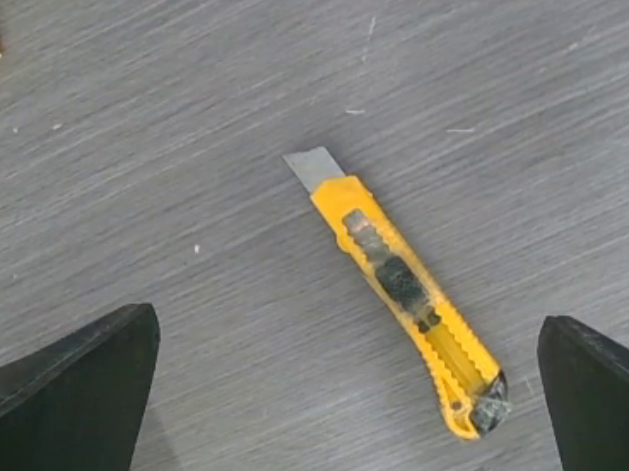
**Question:** What forward advance puts the fingertips level with the yellow utility knife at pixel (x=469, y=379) (inches)?
**Answer:** 2.3 in

**Question:** Do I correct left or right to get aligned with the yellow utility knife?
**Answer:** Right

